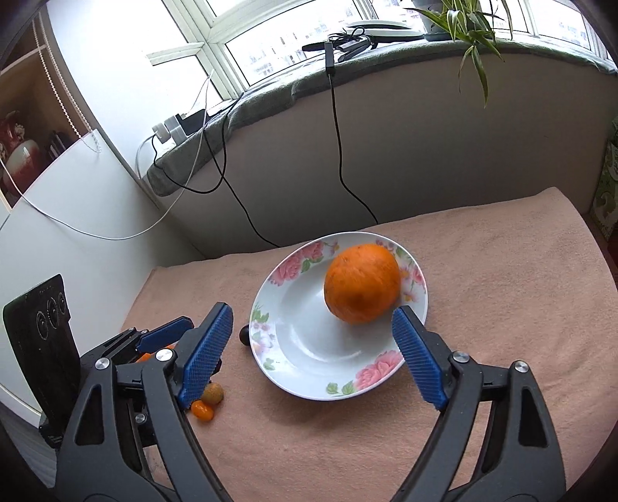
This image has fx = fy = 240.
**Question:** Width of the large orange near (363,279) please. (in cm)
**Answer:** 6.7

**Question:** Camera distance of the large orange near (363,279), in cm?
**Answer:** 18.4

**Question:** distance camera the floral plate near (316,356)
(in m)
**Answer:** 0.213

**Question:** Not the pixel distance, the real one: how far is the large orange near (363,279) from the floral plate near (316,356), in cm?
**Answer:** 9.3

